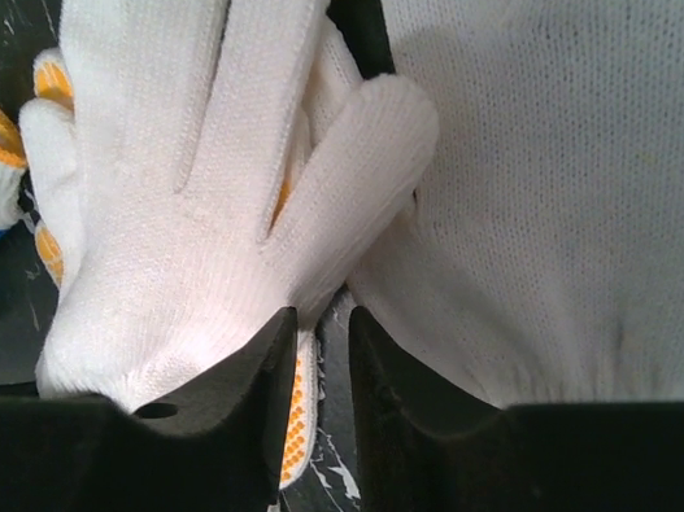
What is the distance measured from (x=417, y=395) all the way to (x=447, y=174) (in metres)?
0.057

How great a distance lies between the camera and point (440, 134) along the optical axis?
0.386 feet

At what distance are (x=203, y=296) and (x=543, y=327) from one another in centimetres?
9.9

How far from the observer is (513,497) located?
3.8 cm

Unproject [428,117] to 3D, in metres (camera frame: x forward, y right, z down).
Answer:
(0.116, 0.020, -0.032)

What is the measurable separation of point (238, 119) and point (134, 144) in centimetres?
4.1

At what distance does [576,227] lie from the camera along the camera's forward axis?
0.109 m

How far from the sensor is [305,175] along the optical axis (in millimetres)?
131

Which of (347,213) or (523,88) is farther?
(347,213)

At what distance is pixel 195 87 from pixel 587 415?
12.9 cm

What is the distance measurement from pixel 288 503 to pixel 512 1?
0.206 meters

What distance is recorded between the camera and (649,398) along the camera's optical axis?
0.112 m

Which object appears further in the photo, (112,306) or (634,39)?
(112,306)

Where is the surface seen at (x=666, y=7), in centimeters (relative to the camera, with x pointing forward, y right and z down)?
(8.8, 5.6, -4.3)

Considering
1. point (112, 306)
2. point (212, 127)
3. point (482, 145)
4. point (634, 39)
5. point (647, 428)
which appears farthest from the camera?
point (112, 306)

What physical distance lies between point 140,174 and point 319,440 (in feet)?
0.376

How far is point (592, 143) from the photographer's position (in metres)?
0.102

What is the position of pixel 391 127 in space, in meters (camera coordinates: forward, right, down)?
(0.119, 0.011, -0.030)

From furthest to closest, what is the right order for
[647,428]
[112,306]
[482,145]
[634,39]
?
[112,306]
[482,145]
[634,39]
[647,428]

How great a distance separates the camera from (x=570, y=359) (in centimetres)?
11.8

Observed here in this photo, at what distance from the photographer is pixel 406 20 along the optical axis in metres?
0.112

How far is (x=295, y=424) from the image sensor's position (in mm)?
185

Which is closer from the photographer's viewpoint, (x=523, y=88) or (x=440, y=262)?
(x=523, y=88)
